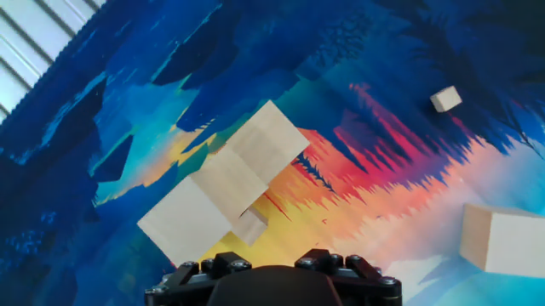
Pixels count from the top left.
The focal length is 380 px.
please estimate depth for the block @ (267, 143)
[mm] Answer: 406 mm
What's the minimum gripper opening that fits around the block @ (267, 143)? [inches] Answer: 2.5 in
